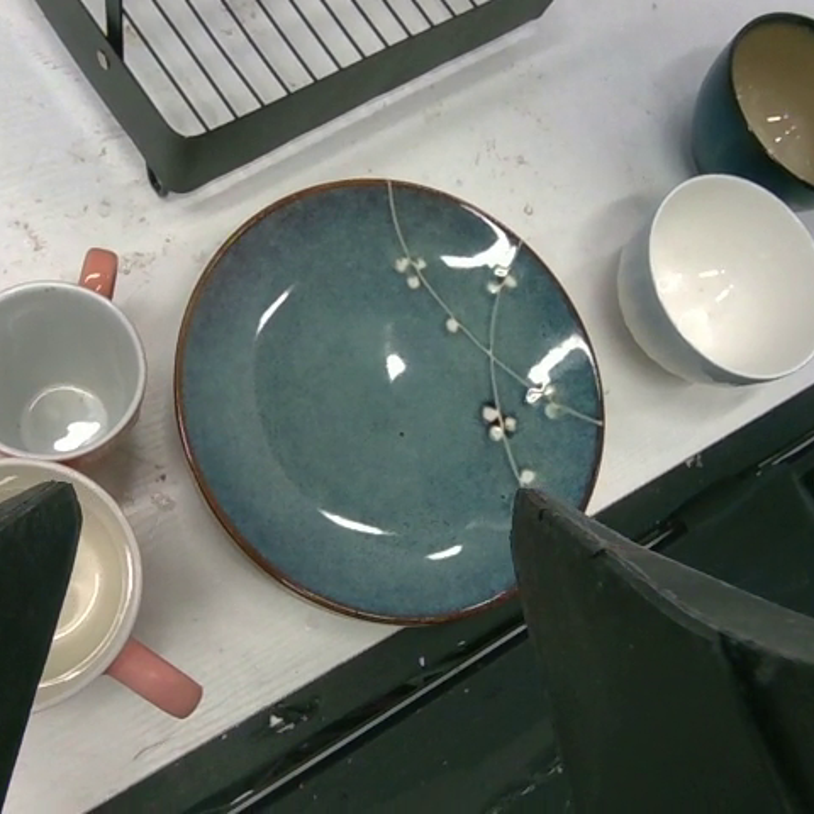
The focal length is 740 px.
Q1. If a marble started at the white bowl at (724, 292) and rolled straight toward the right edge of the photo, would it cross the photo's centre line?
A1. no

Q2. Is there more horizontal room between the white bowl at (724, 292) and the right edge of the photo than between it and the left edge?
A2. no

